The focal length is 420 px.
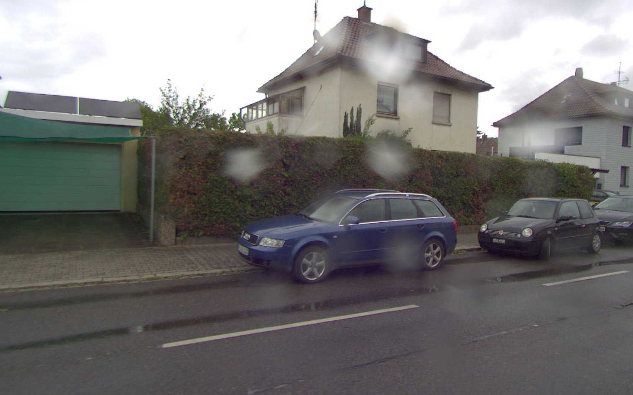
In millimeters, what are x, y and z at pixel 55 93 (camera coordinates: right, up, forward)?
(-8047, 3076, 13023)

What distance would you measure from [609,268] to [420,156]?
5.59 metres

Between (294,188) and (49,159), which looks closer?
(294,188)

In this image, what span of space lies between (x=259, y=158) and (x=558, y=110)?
2997 cm

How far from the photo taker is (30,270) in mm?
6844

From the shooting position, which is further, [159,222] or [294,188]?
[294,188]

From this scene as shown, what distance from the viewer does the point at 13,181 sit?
12.3 meters

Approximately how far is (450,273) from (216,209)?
516 cm

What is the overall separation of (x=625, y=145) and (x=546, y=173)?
20396 mm

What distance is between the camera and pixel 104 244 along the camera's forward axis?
28.8ft

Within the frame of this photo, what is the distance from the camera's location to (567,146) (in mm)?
30980

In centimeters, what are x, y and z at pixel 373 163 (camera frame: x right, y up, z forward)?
(158, 92, 1156)

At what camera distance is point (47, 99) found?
1267 centimetres

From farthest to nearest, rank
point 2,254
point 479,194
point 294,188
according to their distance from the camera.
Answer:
point 479,194 → point 294,188 → point 2,254

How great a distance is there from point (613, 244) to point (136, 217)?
1392cm

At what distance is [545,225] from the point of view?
30.9 ft

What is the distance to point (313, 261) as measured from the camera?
6.82 m

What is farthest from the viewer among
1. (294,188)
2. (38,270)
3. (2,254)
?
(294,188)

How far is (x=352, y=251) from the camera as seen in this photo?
23.4 feet

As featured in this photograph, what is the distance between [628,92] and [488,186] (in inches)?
1291

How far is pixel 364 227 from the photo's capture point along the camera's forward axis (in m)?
7.25

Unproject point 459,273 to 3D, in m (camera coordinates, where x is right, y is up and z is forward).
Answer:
(2.59, -1.32, 7.53)

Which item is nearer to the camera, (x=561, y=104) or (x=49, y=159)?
(x=49, y=159)
